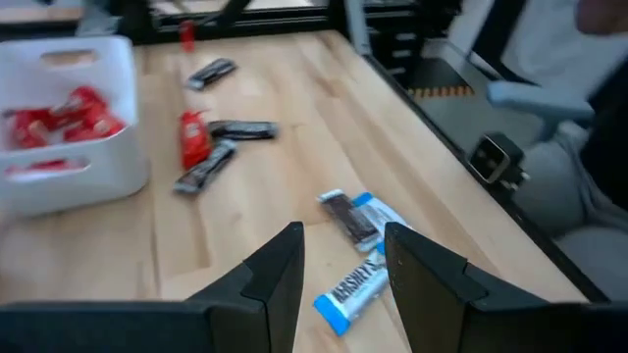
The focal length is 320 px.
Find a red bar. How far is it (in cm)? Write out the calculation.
Location: (194, 137)
Endpoints: (181, 140), (210, 139)
Apparent size = √((210 − 181)² + (140 − 139)²) = 29 px
Actual size ≈ 3.2 cm
Distance from the camera = focal length × actual size / apparent size = 320 × 3.2 / 29 = 35.3 cm
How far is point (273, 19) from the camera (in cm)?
59.8
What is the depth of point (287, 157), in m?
0.383
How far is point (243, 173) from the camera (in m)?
0.359
